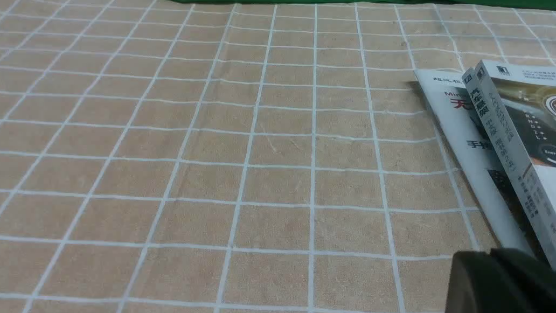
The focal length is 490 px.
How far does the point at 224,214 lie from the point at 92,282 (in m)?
0.093

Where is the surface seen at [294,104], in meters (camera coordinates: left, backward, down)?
(-0.016, -0.458, -0.049)

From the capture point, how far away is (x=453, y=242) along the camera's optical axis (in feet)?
1.032

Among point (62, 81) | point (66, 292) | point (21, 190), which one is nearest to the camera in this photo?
point (66, 292)

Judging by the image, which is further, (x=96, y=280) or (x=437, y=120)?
(x=437, y=120)

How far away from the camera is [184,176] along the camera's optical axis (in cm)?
37.6

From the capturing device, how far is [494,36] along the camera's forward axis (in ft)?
1.863

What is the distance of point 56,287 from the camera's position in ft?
0.967

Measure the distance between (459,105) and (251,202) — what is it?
0.222 meters

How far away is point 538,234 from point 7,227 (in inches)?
13.54

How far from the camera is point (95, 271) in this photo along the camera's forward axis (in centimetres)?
30.4

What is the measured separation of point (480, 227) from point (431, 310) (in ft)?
0.265

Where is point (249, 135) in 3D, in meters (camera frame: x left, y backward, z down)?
(0.025, -0.420, -0.018)

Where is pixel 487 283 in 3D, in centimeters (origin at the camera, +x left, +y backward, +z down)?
(-4.2, -9.5, 2.5)

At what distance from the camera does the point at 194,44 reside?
1.832 feet

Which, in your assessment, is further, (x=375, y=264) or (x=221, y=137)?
(x=221, y=137)

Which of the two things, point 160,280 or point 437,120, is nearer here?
point 160,280

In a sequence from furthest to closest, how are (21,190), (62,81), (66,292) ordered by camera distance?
(62,81), (21,190), (66,292)

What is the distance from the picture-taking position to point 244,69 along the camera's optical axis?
51.4 cm

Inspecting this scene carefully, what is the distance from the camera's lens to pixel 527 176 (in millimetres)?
319

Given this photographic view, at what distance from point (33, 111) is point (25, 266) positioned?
19.0 cm

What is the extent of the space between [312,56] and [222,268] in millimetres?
302

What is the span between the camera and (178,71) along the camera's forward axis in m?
0.508
